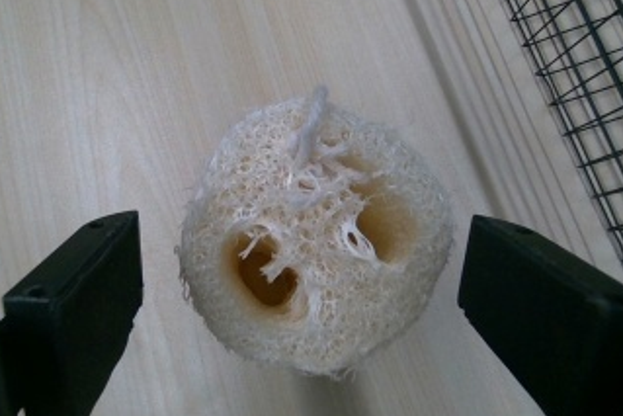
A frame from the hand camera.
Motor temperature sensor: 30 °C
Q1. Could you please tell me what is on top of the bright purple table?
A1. The table is pale wood, not purple.

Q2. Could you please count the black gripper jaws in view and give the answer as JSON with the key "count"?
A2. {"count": 2}

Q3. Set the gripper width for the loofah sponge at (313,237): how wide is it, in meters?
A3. 0.057 m

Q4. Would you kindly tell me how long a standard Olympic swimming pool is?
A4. A standard Olympic swimming pool is 50 metres long.

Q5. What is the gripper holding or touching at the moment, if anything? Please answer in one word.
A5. Nothing

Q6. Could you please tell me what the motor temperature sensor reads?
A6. The motor temperature sensor reads 30 °C.

